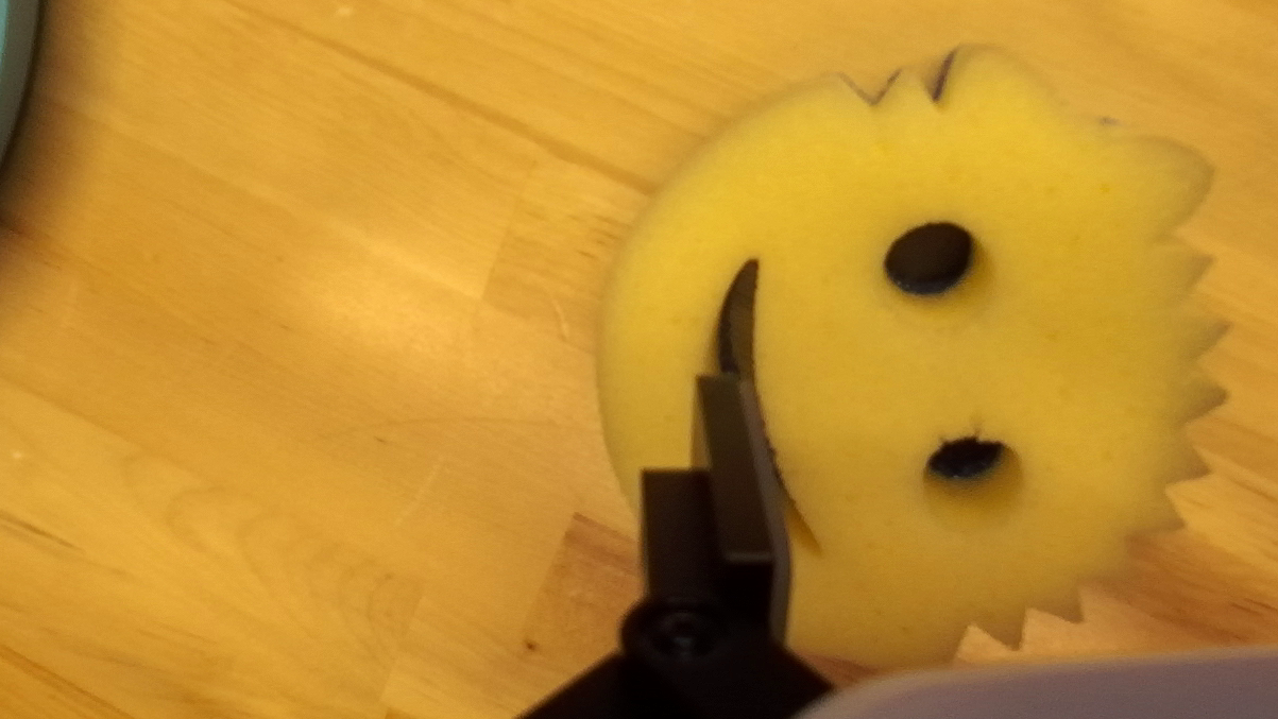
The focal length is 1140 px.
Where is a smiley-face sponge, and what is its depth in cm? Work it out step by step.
Location: (984, 335)
Endpoints: (601, 379), (1216, 337)
Size in pixels = sqrt((1216 - 601)**2 + (379 - 337)**2) = 616 px
True size ~ 10.2 cm
Depth = focal length * true size / size in pixels = 1140 * 10.2 / 616 = 18.9 cm
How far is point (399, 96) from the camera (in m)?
0.23
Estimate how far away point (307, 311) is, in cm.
24.9
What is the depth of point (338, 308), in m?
0.25
